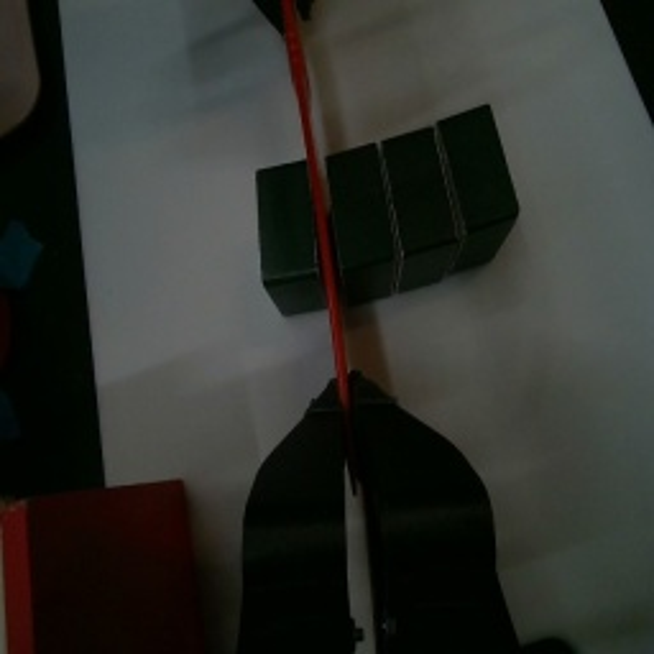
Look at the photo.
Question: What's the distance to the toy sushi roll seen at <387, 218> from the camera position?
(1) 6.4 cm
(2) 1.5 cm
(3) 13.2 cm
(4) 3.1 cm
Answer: (3)

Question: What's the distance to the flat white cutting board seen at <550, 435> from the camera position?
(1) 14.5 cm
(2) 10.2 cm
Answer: (1)

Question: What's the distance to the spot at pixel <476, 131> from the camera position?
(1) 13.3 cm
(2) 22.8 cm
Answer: (1)

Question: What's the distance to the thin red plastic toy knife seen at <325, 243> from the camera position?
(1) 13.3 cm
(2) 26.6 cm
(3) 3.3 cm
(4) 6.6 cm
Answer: (1)

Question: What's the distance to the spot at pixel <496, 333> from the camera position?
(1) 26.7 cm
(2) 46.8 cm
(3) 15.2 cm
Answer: (3)

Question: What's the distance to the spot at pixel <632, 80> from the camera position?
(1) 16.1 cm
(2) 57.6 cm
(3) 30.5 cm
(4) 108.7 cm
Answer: (1)

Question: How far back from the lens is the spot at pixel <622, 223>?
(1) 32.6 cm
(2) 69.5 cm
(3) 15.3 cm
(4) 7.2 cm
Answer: (3)

